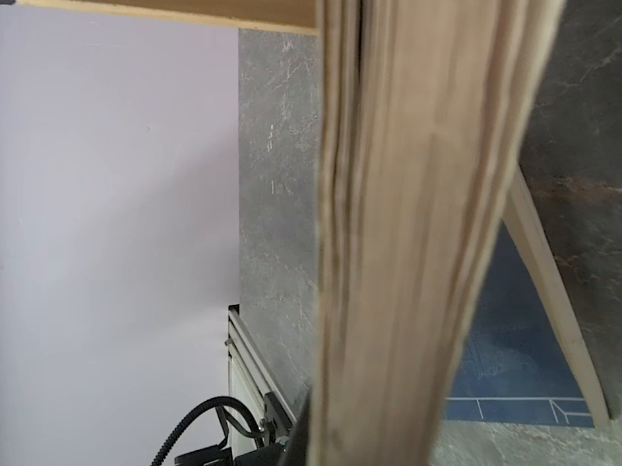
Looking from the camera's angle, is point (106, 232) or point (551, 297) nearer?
point (551, 297)

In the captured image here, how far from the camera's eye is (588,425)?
186 millimetres

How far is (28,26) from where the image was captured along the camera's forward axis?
0.594 meters

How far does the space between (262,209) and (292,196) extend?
0.107 m

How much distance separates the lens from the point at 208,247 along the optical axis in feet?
2.464

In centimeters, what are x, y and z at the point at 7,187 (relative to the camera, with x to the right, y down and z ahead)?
(-40.5, -6.4, 63.6)

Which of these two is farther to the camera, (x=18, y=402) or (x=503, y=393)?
(x=18, y=402)

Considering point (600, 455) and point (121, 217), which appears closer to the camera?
point (600, 455)

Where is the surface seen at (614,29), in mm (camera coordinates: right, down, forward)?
(120, -75, 156)

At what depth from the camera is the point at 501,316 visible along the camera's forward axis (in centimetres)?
21.6

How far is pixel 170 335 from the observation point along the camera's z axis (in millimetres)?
767

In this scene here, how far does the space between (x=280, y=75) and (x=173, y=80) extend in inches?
9.72

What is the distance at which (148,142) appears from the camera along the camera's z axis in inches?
26.75

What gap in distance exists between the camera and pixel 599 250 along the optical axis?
178 millimetres

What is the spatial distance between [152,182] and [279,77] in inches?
11.56

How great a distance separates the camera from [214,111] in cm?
69.9

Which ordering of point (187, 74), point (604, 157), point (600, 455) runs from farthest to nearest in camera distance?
point (187, 74) > point (600, 455) > point (604, 157)

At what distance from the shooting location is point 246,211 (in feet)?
2.200

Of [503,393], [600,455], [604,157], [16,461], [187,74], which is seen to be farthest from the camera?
[16,461]

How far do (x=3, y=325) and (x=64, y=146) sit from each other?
0.801ft

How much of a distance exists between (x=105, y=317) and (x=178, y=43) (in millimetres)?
401

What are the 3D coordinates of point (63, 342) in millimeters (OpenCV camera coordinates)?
(-353, 139, 713)

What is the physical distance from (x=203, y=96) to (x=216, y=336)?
373 millimetres
